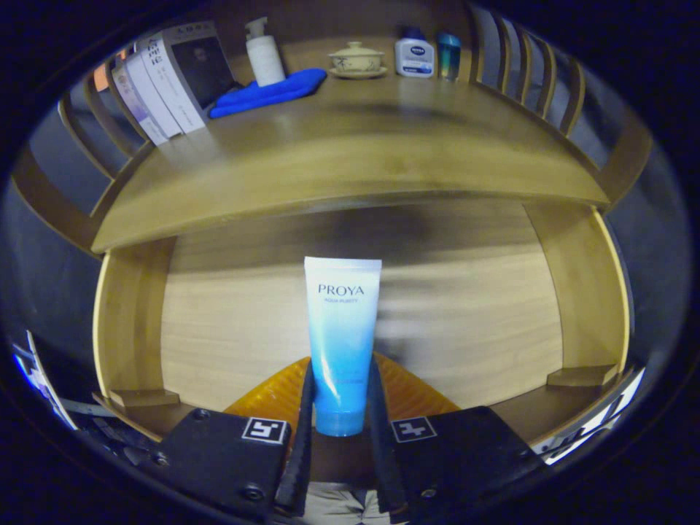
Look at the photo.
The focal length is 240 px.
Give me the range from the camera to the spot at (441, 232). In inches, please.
9.2
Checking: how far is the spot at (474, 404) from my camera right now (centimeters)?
15.3
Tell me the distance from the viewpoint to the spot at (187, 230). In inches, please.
5.1
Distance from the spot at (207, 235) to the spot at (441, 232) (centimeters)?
27.7
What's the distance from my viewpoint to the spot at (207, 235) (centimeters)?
25.5
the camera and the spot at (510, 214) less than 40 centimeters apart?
yep
